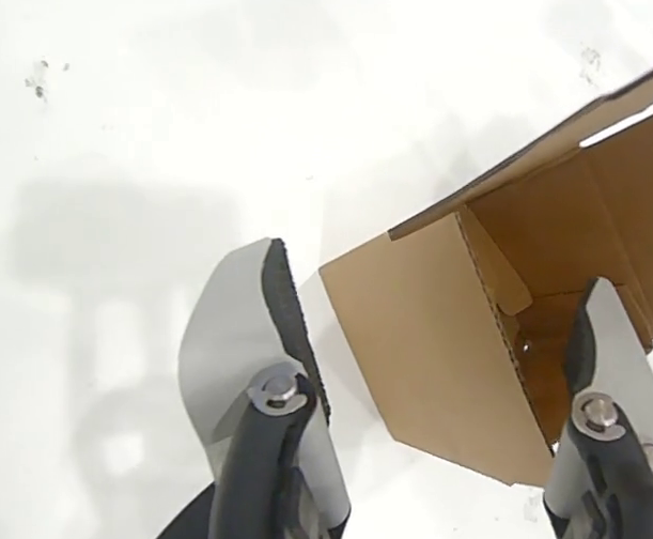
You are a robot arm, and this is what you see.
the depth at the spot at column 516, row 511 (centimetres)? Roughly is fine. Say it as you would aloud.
Twenty-three centimetres
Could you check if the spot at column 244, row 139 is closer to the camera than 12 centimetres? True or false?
False
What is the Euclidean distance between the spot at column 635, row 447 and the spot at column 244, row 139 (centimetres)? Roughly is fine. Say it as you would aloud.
Eighteen centimetres
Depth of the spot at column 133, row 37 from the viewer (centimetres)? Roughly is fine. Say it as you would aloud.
Twenty-one centimetres
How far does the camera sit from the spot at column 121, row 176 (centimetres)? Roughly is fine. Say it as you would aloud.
Twenty centimetres
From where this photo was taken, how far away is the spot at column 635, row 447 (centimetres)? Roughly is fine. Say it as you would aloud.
Seven centimetres
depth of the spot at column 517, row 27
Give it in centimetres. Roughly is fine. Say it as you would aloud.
Twenty-six centimetres
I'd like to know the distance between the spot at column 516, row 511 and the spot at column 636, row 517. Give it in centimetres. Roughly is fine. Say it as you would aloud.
Nineteen centimetres
